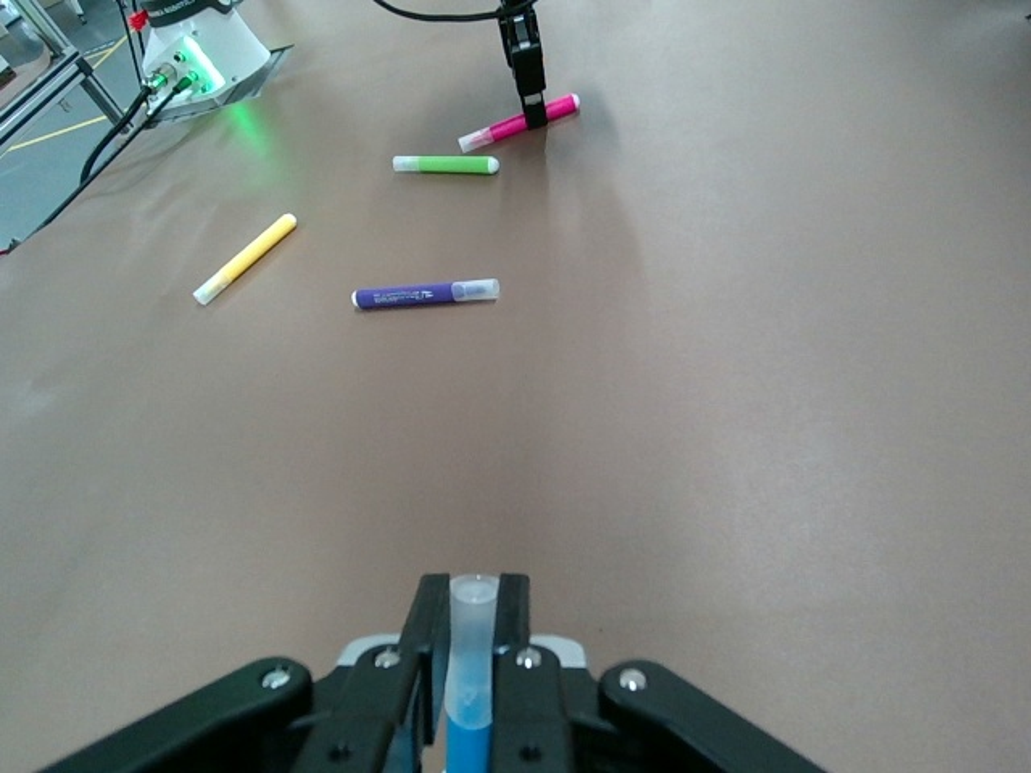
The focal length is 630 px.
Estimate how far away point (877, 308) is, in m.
0.374
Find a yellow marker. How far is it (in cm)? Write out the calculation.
Location: (227, 274)
Edge pixels: (197, 300), (294, 216)
Size in pixels = sqrt((294 - 197)**2 + (300 - 216)**2) = 128 px
Real size ~ 13.2 cm
Depth = focal length * real size / size in pixels = 630 * 13.2 / 128 = 65.0 cm
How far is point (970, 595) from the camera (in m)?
0.265
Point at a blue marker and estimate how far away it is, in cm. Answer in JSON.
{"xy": [474, 289], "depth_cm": 48.8}
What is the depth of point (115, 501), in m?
0.468
